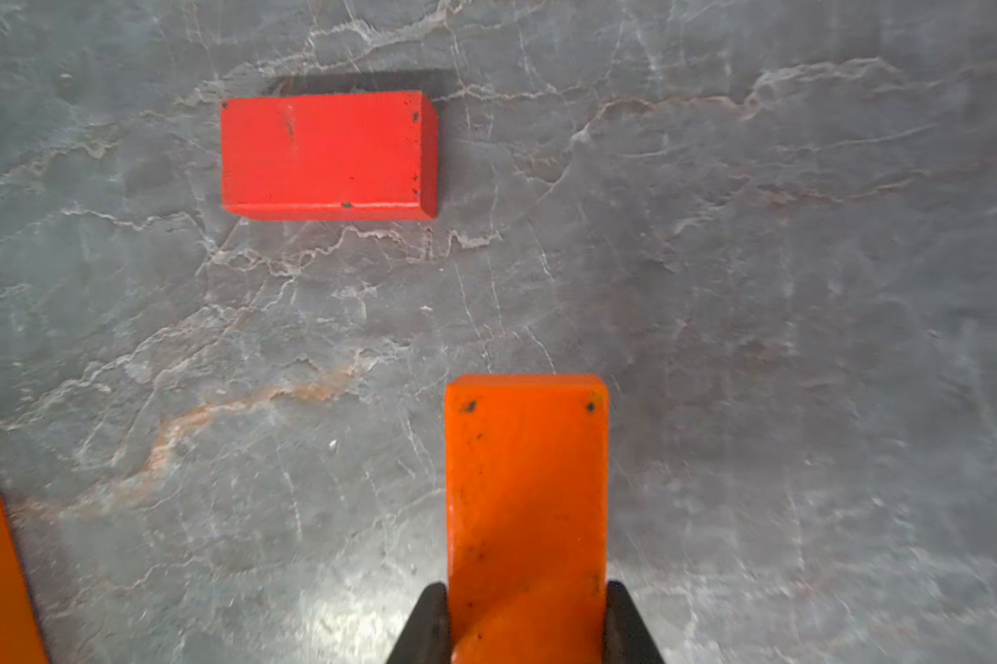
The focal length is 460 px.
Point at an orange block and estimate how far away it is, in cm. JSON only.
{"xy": [528, 424], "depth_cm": 8.2}
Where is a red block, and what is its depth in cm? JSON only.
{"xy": [322, 156], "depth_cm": 13.4}
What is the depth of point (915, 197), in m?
0.131
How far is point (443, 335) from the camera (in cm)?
14.7
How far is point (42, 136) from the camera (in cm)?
16.2
